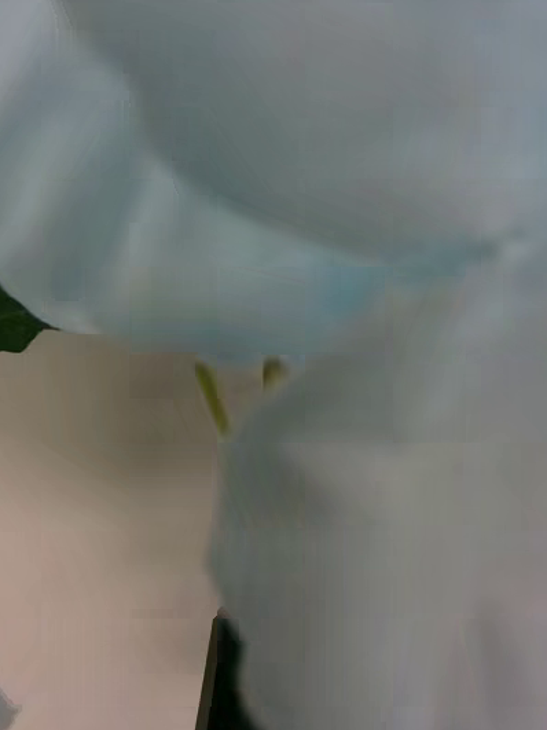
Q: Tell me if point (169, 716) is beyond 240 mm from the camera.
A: No
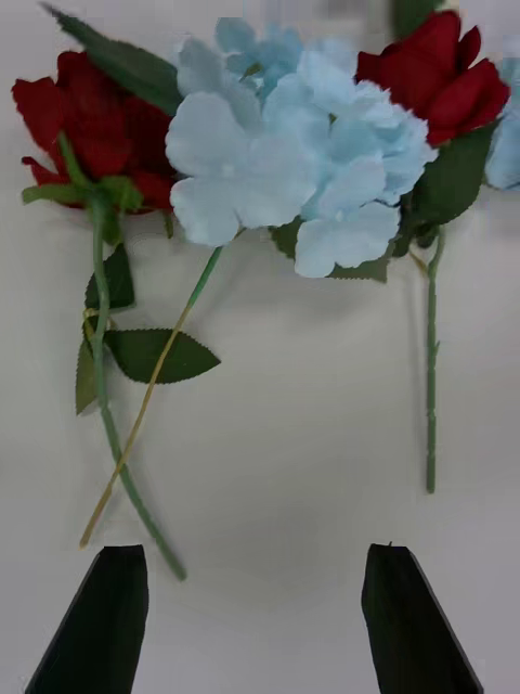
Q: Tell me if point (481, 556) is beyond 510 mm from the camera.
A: No
